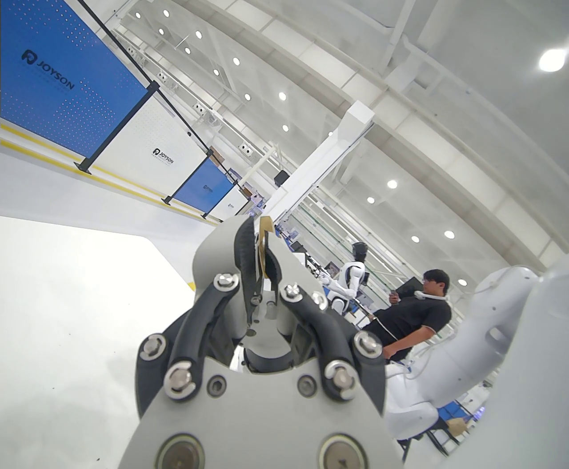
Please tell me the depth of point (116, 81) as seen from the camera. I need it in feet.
Its depth is about 5.6 ft.

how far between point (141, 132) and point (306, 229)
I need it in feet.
Roughly 16.1 ft.

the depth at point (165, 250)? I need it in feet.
I'd estimate 7.1 ft.

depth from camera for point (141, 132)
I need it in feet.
Maybe 7.4 ft.

